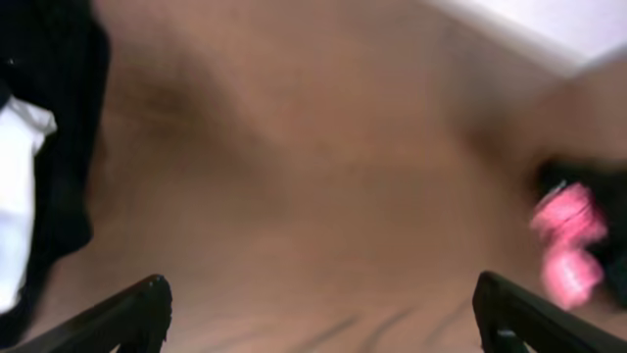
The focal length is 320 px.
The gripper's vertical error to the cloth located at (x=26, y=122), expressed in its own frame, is 25 mm up.
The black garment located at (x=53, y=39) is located 250 mm from the end effector's fingertips.
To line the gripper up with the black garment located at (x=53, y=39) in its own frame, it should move 179 mm to the left and 62 mm up.
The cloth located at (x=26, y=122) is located 181 mm from the end effector's fingertips.
